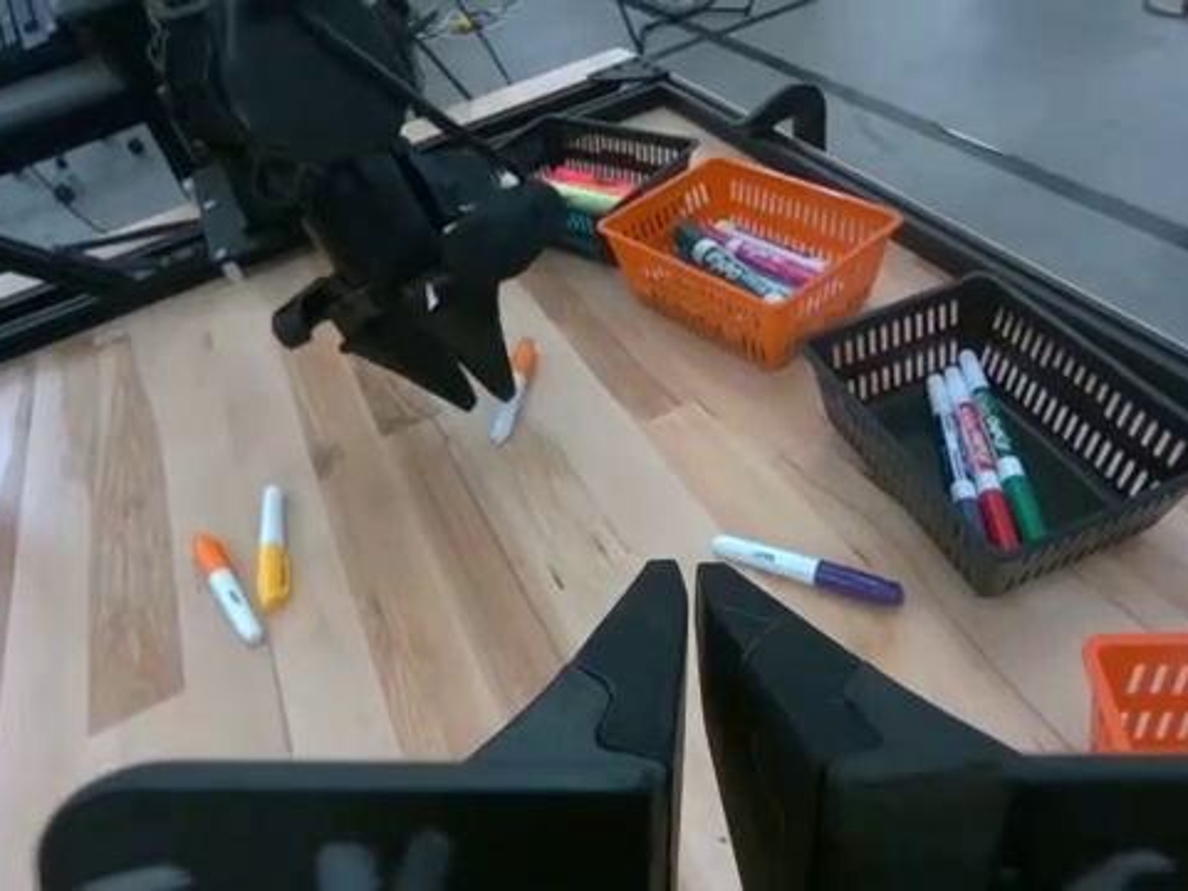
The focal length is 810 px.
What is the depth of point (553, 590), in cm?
38.6
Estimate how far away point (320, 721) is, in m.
0.358
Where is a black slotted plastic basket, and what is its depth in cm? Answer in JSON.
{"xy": [1114, 446], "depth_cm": 35.9}
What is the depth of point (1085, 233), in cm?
189.6
